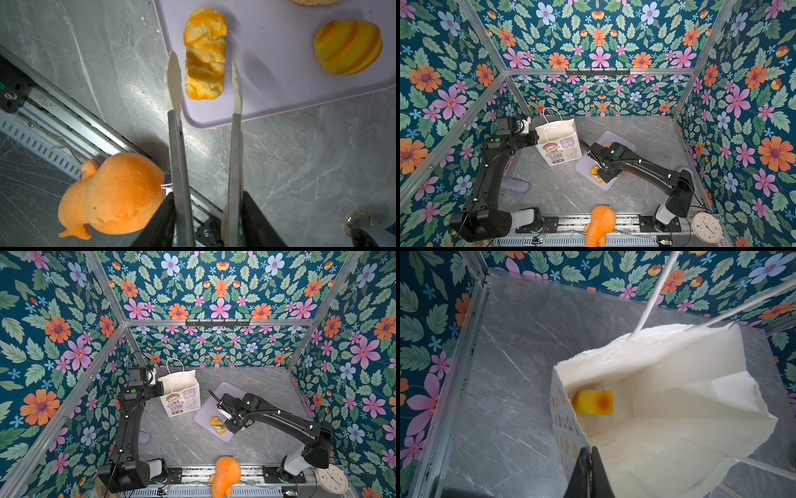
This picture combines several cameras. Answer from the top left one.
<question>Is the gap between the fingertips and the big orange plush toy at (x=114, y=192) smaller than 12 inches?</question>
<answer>yes</answer>
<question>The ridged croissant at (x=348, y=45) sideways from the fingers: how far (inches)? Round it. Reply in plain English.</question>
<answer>Just about 8 inches right.</answer>
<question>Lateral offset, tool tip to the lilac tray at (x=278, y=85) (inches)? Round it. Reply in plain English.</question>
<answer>5 inches right to line up with the lilac tray at (x=278, y=85).</answer>
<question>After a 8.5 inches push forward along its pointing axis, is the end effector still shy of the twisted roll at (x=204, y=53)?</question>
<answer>no</answer>
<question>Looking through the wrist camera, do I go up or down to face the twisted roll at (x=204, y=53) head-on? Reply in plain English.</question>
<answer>Up, in the image.</answer>
